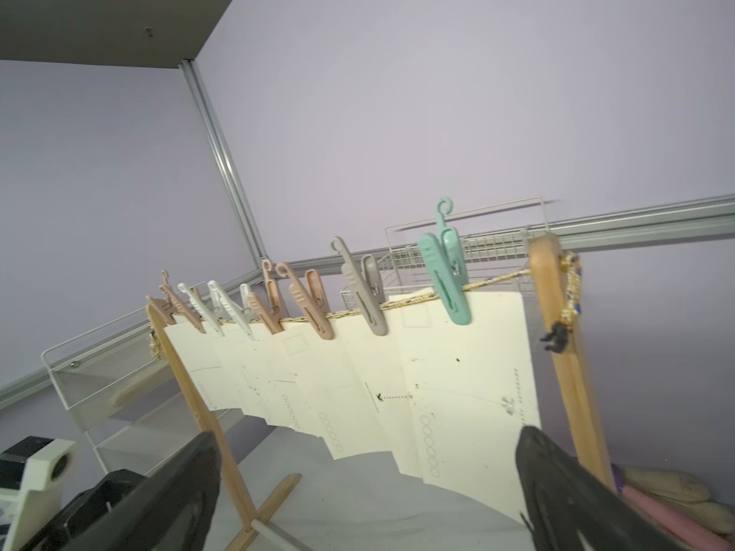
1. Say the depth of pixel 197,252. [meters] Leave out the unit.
0.797
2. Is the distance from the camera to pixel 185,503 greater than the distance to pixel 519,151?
No
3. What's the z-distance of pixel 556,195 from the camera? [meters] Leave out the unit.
0.409
